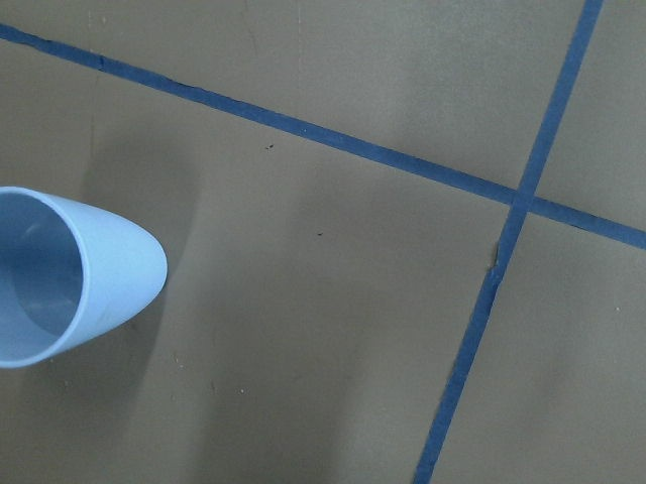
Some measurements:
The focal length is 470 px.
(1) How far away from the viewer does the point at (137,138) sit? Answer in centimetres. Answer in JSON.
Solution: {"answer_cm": 30.7}
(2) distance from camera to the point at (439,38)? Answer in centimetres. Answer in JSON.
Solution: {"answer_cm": 28.7}
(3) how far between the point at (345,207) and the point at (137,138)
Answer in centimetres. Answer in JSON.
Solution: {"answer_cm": 14.5}
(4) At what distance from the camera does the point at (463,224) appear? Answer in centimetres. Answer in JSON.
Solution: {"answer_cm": 28.3}
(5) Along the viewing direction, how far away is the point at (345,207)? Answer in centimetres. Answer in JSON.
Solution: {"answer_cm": 29.1}
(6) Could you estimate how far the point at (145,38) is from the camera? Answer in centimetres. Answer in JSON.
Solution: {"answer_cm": 30.8}
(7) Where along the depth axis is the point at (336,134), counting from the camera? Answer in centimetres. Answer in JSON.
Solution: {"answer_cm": 29.3}
